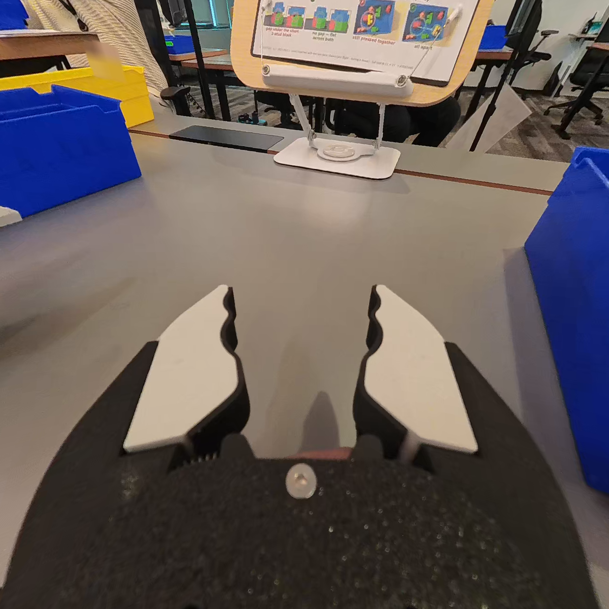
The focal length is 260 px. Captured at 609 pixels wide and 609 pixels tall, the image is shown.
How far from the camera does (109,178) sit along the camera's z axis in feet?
1.315

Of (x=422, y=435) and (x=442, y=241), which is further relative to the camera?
(x=442, y=241)

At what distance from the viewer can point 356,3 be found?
1.077 ft

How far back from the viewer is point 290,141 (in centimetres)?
57.8

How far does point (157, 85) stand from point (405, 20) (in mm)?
1434

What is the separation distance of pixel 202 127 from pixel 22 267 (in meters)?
0.544

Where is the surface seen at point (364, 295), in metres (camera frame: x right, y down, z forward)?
(0.059, -0.009, 0.254)

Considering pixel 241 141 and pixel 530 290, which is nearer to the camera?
pixel 530 290

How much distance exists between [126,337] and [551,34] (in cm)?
658.1

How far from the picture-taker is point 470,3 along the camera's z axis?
11.77 inches

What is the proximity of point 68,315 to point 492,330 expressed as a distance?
0.381 meters

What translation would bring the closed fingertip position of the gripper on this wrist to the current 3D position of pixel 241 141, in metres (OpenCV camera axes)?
(-0.140, -0.352, 0.424)

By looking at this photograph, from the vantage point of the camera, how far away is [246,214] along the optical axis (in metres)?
0.357

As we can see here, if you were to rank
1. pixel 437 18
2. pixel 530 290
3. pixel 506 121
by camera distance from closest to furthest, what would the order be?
1. pixel 530 290
2. pixel 437 18
3. pixel 506 121

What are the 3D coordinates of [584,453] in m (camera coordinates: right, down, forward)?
(0.168, 0.090, 0.154)

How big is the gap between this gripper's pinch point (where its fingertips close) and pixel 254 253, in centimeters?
17.3

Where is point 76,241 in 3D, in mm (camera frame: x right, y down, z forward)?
(-277, -77, 310)

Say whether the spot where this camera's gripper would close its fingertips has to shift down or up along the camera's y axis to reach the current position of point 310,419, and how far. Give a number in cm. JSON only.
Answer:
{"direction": "down", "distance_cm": 8.8}

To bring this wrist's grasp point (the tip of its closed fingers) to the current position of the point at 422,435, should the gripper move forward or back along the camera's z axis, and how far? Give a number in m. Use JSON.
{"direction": "back", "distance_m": 0.083}

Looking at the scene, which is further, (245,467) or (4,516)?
(4,516)

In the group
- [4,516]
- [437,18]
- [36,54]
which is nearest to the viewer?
[4,516]

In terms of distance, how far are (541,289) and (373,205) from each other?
22.4 cm

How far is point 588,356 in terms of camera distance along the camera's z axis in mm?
167

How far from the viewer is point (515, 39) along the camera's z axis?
1.737 meters

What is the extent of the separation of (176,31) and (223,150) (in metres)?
3.846

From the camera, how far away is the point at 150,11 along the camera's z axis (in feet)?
4.052

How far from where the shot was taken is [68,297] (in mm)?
247
